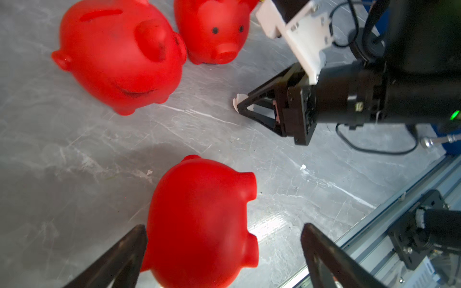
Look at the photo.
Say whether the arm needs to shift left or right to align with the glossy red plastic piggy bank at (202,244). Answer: left
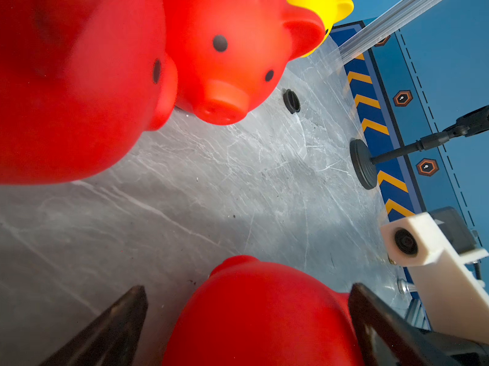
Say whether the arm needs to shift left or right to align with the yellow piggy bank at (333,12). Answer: right
